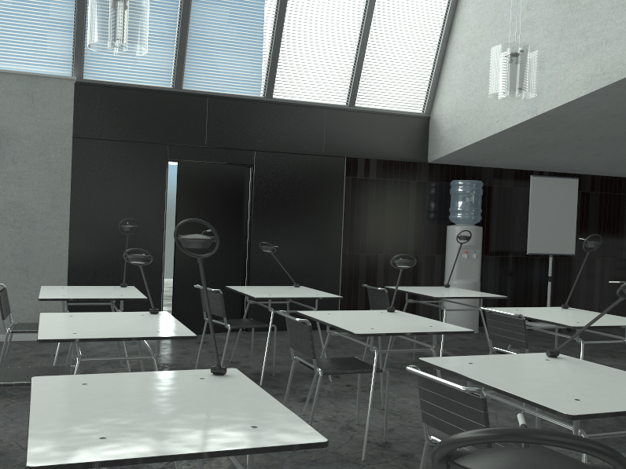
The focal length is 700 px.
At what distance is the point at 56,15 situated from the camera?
21.9 feet

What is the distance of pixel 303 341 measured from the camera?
376 cm

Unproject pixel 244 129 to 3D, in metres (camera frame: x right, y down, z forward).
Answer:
(-0.74, -1.14, 7.51)

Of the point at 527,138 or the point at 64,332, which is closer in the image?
the point at 64,332

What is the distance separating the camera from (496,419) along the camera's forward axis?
443 centimetres

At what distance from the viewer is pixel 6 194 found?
21.3 ft

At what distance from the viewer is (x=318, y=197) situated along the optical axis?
785 cm

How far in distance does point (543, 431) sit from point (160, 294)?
6983 millimetres

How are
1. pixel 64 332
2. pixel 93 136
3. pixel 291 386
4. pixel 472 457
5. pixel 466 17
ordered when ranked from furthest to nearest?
pixel 466 17 → pixel 93 136 → pixel 291 386 → pixel 64 332 → pixel 472 457

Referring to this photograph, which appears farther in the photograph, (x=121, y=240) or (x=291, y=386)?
(x=121, y=240)

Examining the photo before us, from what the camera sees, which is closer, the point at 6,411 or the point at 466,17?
the point at 6,411

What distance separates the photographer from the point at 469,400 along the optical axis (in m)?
2.25

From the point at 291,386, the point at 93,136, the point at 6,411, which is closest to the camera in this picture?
the point at 6,411

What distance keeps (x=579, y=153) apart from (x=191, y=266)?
458 cm

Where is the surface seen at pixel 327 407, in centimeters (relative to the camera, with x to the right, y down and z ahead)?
(10, 113, 457)

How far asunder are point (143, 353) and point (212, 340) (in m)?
4.02

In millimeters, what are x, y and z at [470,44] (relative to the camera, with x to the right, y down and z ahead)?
(1720, -2077, 7632)

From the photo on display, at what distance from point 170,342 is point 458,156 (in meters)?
3.86

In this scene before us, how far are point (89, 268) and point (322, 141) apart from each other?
9.38ft

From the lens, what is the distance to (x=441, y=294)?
5.74 metres

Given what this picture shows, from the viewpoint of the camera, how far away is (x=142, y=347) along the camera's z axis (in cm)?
646

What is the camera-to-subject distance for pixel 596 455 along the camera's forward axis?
500mm

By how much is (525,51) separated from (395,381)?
2698mm
